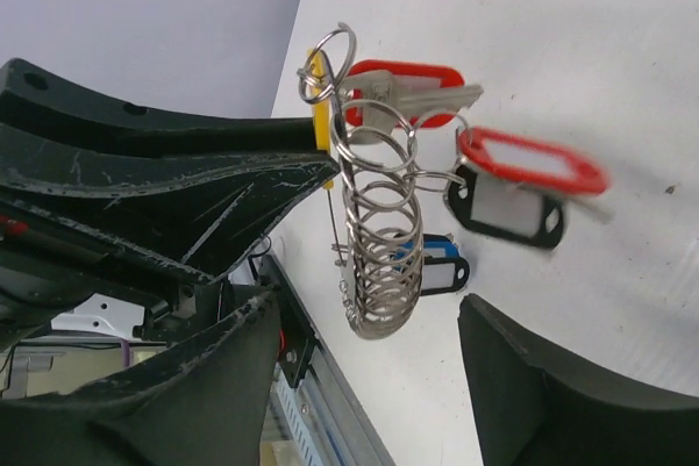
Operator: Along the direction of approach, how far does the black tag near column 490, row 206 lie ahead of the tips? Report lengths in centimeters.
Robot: Approximately 6.4 cm
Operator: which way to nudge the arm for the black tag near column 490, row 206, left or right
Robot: Right
